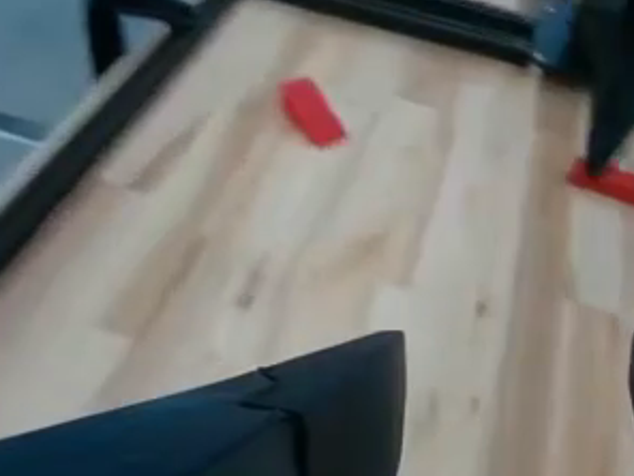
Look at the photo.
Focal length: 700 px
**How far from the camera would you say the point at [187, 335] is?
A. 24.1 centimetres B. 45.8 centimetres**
B

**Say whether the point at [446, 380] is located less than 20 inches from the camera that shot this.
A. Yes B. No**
A

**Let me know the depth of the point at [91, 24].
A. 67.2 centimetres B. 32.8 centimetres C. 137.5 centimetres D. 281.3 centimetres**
A

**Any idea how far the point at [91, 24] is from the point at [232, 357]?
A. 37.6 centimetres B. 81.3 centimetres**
A

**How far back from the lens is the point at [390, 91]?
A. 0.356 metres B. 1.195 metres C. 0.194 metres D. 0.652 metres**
D

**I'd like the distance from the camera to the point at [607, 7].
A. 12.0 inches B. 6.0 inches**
A

